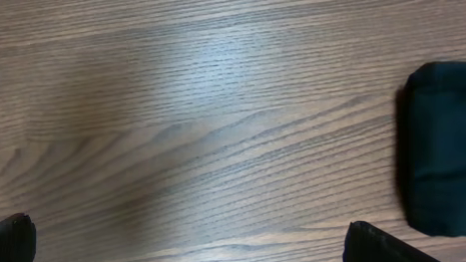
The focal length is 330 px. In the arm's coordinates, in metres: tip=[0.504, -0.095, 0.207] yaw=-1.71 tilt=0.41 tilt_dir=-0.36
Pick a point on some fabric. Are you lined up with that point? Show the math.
Fabric: at (456, 131)
Spot straight below the gripper: (168, 140)
Gap right in the image ≈ 0.270 m
Gap up in the image ≈ 0.013 m
Image right, in the arm's axes = (cos(yaw), sin(yaw)) = (cos(-1.71), sin(-1.71)) = (-0.139, -0.990)
Image up, in the arm's axes = (-sin(yaw), cos(yaw)) = (0.990, -0.139)
Move = gap right * image right + gap up * image up = 0.270 * (-0.139, -0.990) + 0.013 * (0.990, -0.139) = (-0.025, -0.269) m
Goal = tip + move = (0.504, -0.095) + (-0.025, -0.269) = (0.479, -0.364) m
Distance to move = sqrt((-0.025)^2 + (-0.269)^2) = 0.270 m
Lined up (within 0.02 m)? 0.270 >= 0.02, so no
